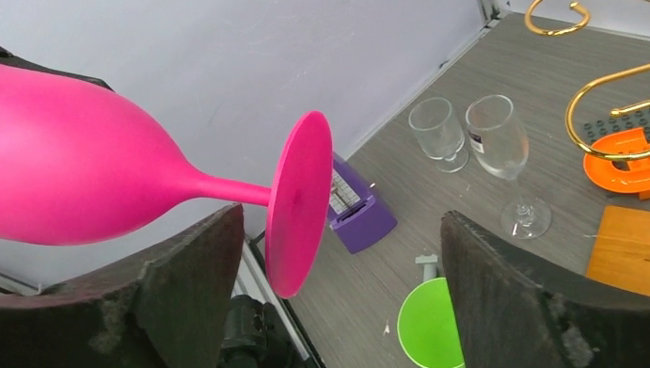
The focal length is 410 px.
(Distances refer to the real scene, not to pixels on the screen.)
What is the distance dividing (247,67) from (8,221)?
57.7 centimetres

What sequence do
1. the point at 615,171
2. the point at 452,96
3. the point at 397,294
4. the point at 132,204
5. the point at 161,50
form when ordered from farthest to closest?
the point at 452,96, the point at 161,50, the point at 397,294, the point at 615,171, the point at 132,204

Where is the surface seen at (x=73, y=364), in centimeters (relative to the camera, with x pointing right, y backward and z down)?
(-3.8, -6.4, 2.7)

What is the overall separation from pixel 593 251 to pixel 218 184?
1.517 feet

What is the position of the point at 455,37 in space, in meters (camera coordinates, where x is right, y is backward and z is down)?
(0.291, -0.879, -0.327)

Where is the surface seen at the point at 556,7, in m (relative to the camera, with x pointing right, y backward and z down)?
(0.433, -0.725, -0.331)

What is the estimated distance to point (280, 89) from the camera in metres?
0.75

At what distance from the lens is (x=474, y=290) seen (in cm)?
10.9

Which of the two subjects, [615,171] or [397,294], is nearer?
[615,171]

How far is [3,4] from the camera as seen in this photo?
1.722 feet

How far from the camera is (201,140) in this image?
73.0 centimetres

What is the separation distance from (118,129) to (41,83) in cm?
4.0

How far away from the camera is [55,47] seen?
571 millimetres

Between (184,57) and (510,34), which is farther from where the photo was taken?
(510,34)

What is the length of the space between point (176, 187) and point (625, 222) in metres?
0.50

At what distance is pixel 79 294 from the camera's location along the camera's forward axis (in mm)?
73

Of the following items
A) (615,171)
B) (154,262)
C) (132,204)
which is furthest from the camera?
(615,171)

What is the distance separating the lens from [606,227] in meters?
0.46

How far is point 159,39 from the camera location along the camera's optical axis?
62.3cm

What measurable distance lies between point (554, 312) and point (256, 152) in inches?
29.47

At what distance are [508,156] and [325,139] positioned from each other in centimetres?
31.8

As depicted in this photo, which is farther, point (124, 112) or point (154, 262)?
point (124, 112)

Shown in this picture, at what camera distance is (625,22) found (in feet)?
2.07
